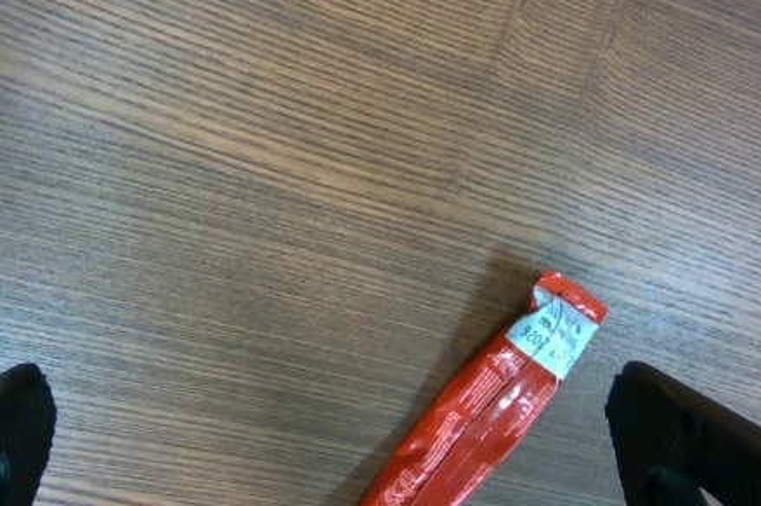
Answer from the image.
How much approach distance remains between the fingertips and the slim red packet? 7.1 cm ahead.
Is the slim red packet left or right of the robot hand? Right for the slim red packet.
Up or down in the image to point at the slim red packet? It has to go down to point at the slim red packet.
